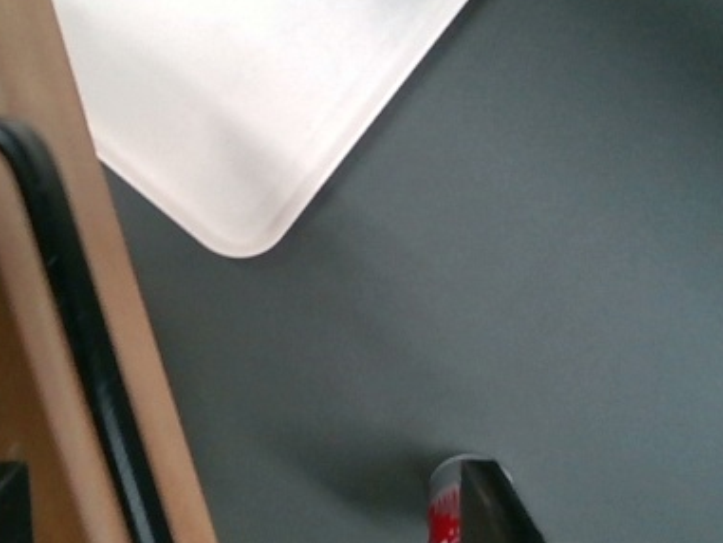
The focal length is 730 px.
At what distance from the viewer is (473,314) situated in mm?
440

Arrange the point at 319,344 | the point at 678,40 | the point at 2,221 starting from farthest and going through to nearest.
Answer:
the point at 319,344
the point at 678,40
the point at 2,221

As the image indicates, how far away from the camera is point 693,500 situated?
1.488 feet

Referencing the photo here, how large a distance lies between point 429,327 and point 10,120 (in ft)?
1.031

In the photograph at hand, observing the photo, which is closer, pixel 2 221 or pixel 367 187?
pixel 2 221

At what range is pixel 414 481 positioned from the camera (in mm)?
470

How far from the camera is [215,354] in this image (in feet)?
1.523

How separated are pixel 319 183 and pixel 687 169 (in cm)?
20.0

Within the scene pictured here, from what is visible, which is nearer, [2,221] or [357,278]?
[2,221]

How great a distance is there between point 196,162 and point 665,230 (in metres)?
0.268

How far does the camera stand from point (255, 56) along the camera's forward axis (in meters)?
0.413

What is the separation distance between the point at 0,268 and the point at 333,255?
10.58 inches

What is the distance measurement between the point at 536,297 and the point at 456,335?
0.051 m

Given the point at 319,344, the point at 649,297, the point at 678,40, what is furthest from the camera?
the point at 319,344

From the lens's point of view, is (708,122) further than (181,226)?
No

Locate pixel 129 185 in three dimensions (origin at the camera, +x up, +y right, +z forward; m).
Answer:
(0.054, -0.144, 0.442)

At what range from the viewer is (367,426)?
465 mm

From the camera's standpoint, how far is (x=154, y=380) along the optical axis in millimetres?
252

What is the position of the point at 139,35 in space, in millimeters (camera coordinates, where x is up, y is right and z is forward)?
(141, -132, 416)

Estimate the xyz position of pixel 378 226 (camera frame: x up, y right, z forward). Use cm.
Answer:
(2.7, 0.9, 43.3)

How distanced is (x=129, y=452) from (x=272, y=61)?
0.964ft

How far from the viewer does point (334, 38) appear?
1.334 feet

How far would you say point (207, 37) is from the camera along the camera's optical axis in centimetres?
41.3
